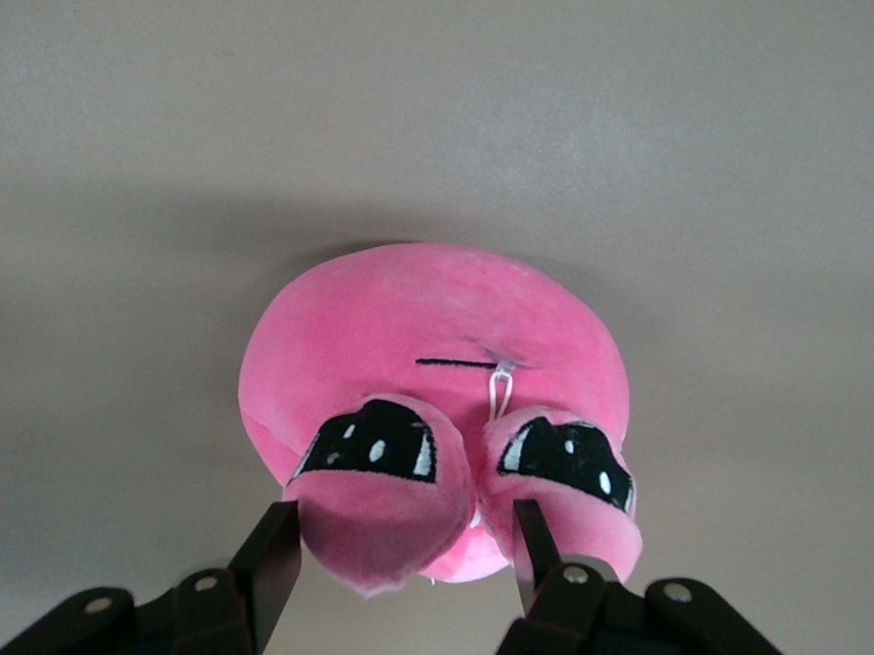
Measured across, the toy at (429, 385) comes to 17 centimeters.
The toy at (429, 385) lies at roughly 19 centimeters from the camera.
